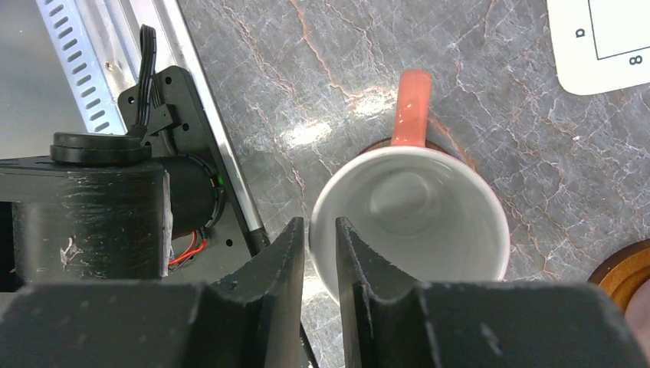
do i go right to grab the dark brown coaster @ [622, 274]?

yes

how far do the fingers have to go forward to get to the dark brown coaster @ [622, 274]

6 mm along the approach axis.

